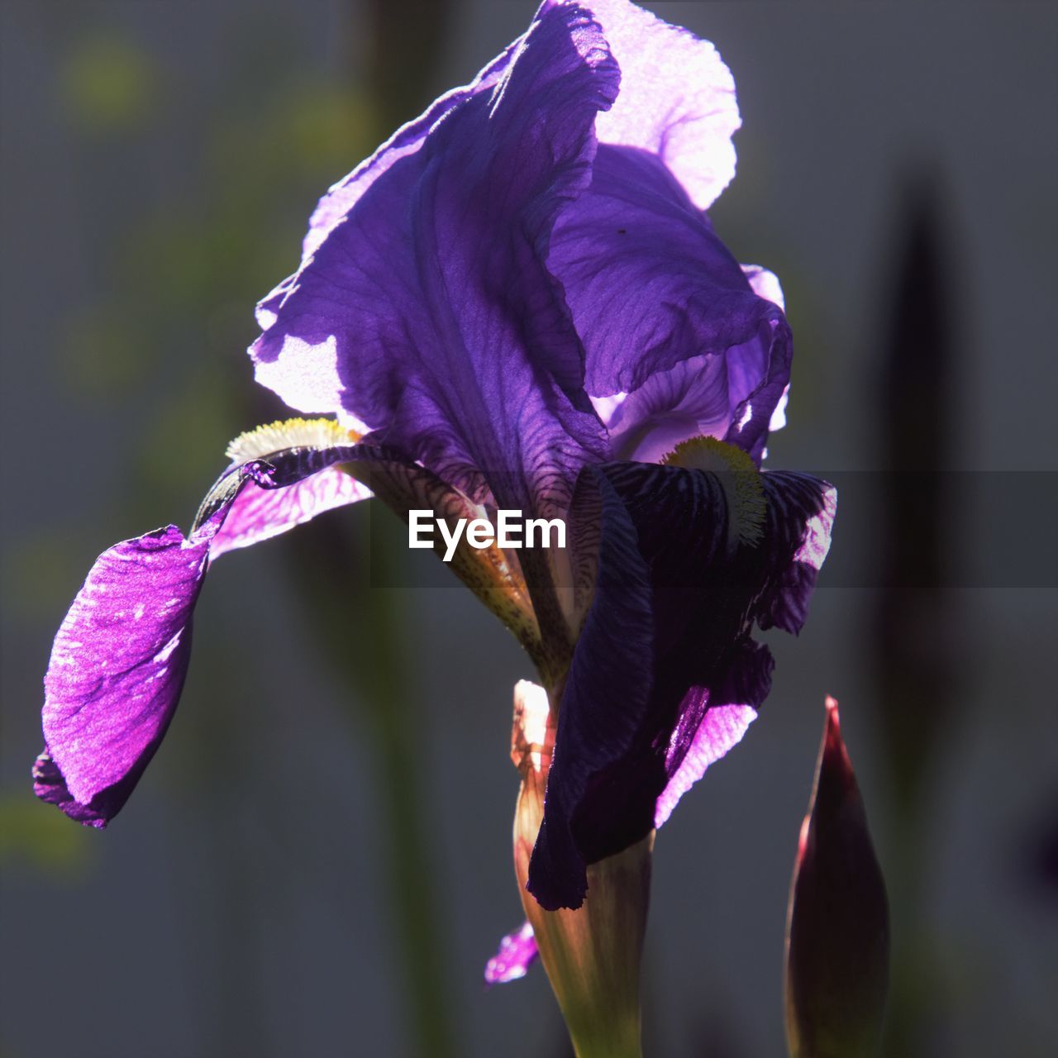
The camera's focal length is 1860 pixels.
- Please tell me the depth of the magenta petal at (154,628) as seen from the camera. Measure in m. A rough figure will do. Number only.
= 0.23
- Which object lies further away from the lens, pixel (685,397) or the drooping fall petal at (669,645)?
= pixel (685,397)
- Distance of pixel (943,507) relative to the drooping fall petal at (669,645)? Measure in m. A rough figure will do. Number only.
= 0.14
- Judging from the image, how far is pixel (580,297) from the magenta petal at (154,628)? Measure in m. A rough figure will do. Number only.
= 0.07
